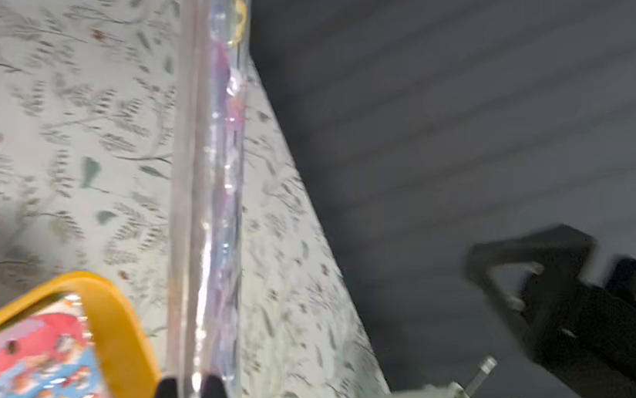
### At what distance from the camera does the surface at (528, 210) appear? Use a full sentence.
From where the picture was taken, the surface at (528, 210) is about 0.731 metres away.

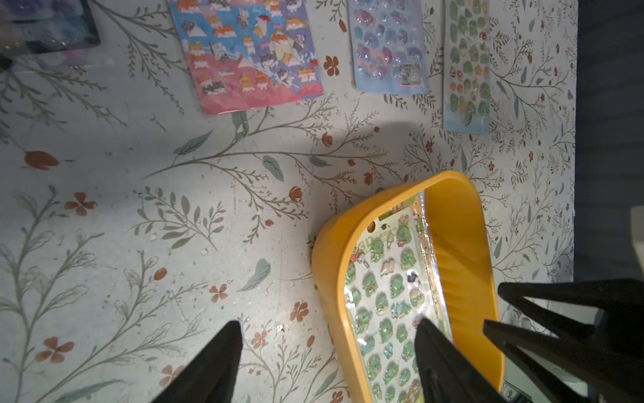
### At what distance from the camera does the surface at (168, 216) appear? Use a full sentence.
From where the picture was taken, the surface at (168, 216) is about 0.153 metres away.

